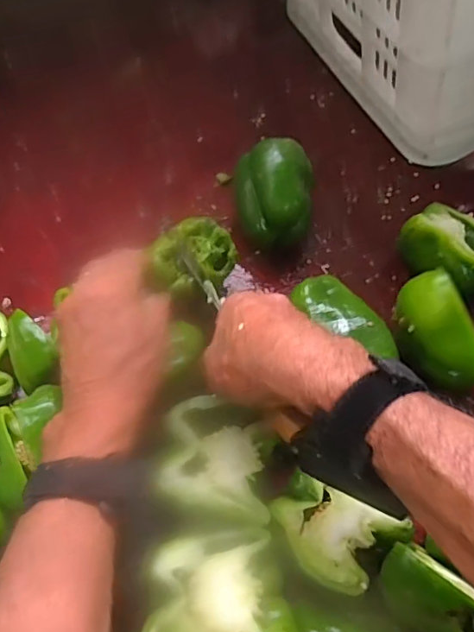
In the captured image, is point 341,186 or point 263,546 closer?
point 263,546

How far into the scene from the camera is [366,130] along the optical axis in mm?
618

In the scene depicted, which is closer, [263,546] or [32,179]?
[263,546]

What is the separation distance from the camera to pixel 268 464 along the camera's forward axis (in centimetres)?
35.2

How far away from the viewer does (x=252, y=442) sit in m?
0.362

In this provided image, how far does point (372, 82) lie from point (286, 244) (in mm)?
228

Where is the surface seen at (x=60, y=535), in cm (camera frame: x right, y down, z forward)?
(-8.5, 10.5, 22.2)

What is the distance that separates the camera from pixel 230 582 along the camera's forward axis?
0.291m

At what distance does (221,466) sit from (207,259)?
0.176 metres

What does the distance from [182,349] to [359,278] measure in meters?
0.201

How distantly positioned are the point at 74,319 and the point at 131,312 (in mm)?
38

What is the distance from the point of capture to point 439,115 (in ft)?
1.757

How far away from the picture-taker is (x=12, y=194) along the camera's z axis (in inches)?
21.40

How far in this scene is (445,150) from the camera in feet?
1.880

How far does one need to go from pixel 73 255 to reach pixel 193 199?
0.448ft

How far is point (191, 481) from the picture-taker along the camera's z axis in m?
0.336

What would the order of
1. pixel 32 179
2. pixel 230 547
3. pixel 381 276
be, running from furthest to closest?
pixel 32 179 → pixel 381 276 → pixel 230 547

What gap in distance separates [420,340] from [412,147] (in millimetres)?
269

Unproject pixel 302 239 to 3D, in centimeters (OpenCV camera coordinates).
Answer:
(5.9, -6.8, 50.9)

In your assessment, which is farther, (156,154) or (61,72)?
(61,72)

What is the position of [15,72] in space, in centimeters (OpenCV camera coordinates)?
(-27.7, -29.3, 65.1)

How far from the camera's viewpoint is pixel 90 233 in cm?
51.7

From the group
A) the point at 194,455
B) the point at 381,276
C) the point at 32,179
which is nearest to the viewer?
the point at 194,455
